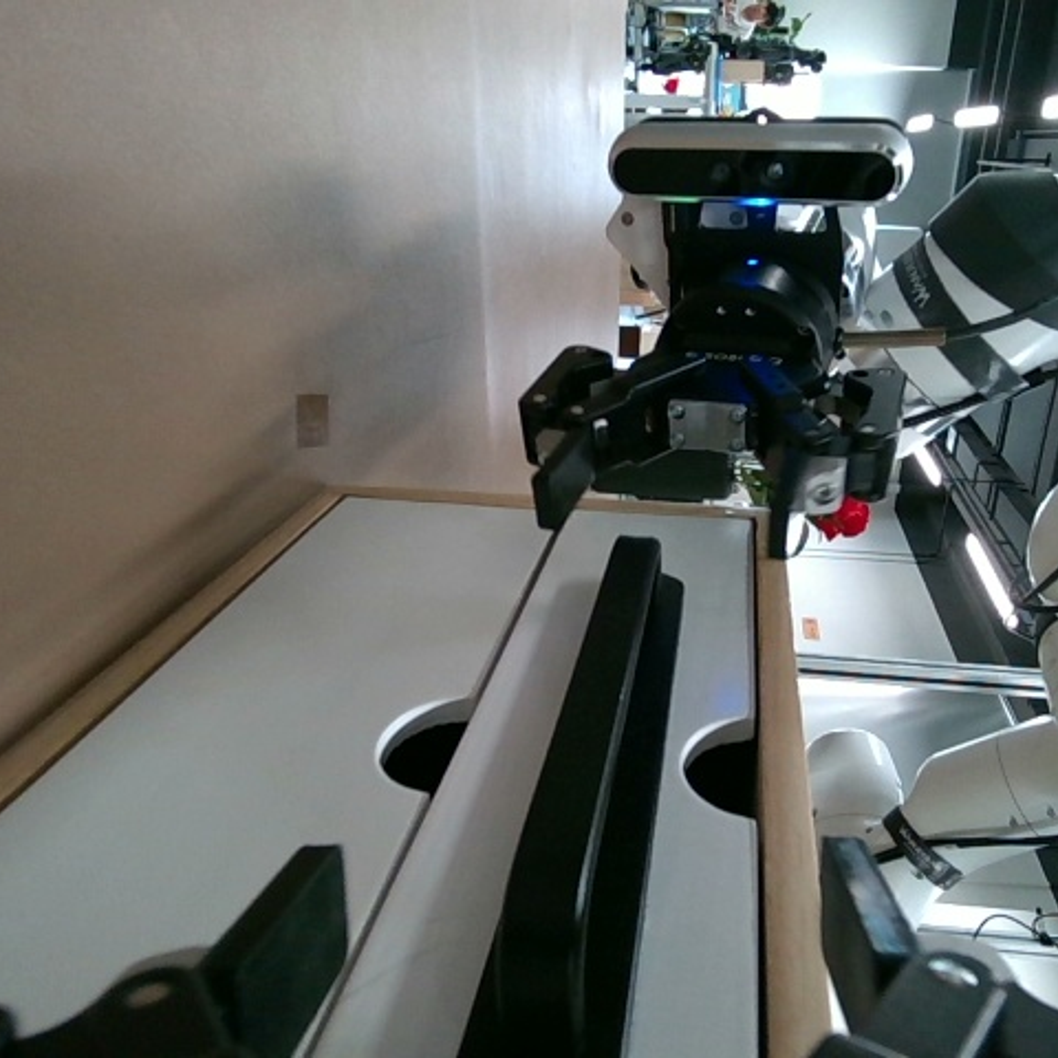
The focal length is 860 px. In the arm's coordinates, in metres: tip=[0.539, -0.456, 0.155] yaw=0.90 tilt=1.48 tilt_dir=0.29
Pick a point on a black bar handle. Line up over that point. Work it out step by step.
Black bar handle: at (591, 796)
Where the gripper would land: (581, 860)
Error right in the image ≈ 0.014 m
Error up in the image ≈ 0.000 m
Image right, in the arm's axes = (cos(yaw), sin(yaw)) = (cos(0.90), sin(0.90)) = (0.622, 0.783)
Image up, in the arm's axes = (-sin(yaw), cos(yaw)) = (-0.783, 0.622)
Move = error right × image right + error up × image up = 0.014 × (0.622, 0.783) + 0.000 × (-0.783, 0.622) = (0.009, 0.011) m
Target = tip + move = (0.539, -0.456) + (0.009, 0.011) = (0.548, -0.445) m
Length of the move = √(0.009² + 0.011²) = 0.014 m
Already lined up (within 0.02 m)? 0.014 < 0.02, so yes
